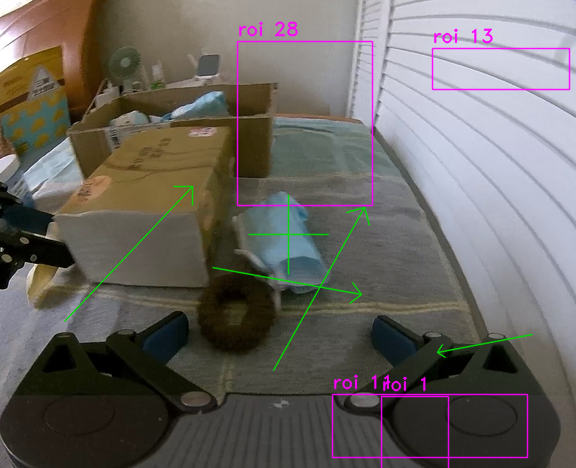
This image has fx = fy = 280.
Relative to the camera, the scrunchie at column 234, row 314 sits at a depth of 6 in.
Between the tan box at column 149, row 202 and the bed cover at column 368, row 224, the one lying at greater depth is the bed cover.
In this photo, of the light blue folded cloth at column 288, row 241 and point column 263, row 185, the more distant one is point column 263, row 185.
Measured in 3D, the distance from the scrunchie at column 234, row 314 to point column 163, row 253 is 2 in.
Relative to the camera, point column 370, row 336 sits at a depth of 6 in.
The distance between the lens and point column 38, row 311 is 6 in.
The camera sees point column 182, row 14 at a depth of 28 in.
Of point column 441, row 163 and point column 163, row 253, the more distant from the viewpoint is point column 441, row 163.
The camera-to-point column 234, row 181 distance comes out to 10 in.
